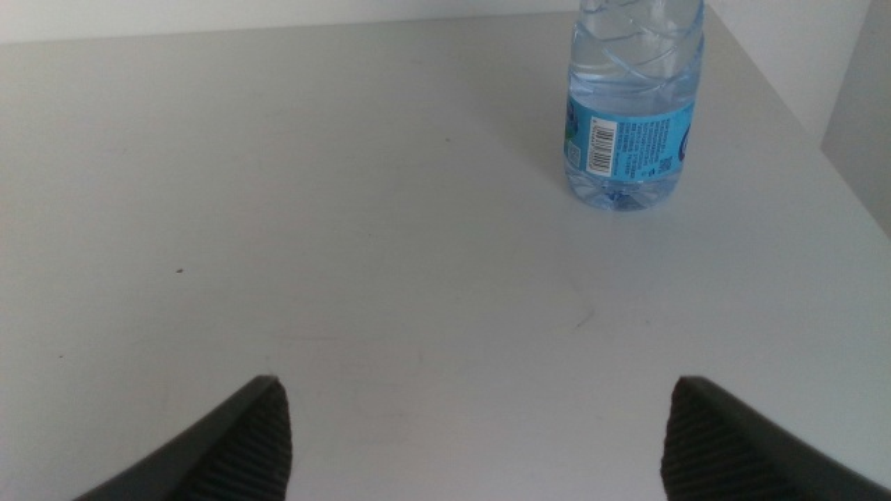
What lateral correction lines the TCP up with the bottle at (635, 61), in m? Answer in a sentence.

The sideways correction needed to align the end effector with the bottle at (635, 61) is 0.084 metres to the right.

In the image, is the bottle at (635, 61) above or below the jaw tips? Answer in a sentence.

In the image, the bottle at (635, 61) is above the jaw tips.

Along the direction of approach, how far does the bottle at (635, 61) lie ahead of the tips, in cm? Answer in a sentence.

For the fingertips to be even with the bottle at (635, 61), the arm must advance 21.3 centimetres.

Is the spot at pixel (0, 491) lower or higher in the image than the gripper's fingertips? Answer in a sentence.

The spot at pixel (0, 491) is lower in the image.

